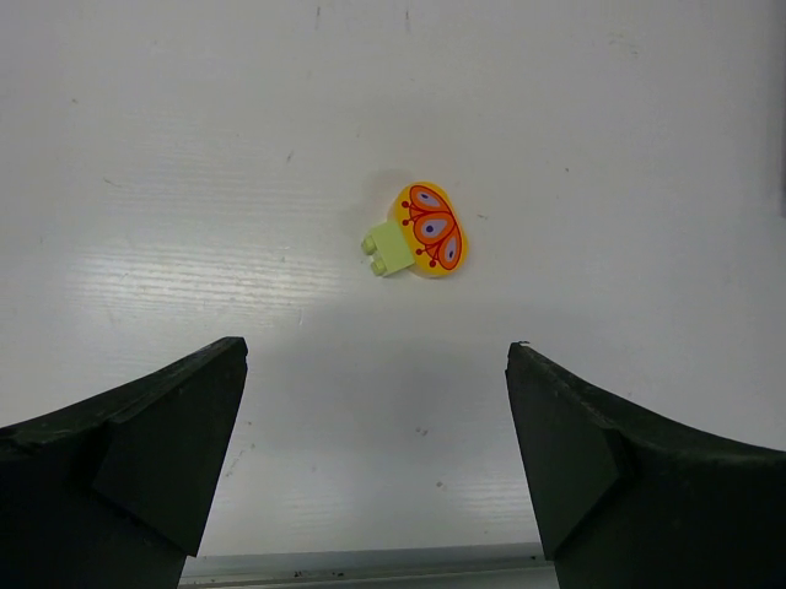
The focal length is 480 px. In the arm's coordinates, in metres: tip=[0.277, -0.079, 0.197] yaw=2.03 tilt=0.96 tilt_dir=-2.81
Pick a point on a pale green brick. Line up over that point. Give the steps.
Pale green brick: at (389, 250)
Spot straight below the gripper: (336, 340)
Offset right in the image ≈ 0.031 m
Offset up in the image ≈ 0.058 m
Image right, in the arm's axes = (cos(yaw), sin(yaw)) = (cos(2.03), sin(2.03)) = (-0.443, 0.896)
Image up, in the arm's axes = (-sin(yaw), cos(yaw)) = (-0.896, -0.443)
Move = offset right · image right + offset up · image up = 0.031 · (-0.443, 0.896) + 0.058 · (-0.896, -0.443) = (-0.066, 0.002) m
Target = tip + move = (0.277, -0.079) + (-0.066, 0.002) = (0.211, -0.077) m
Distance to move = √((-0.066)² + 0.002²) = 0.066 m
Already lined up (within 0.02 m)? 0.066 ≥ 0.02, so no
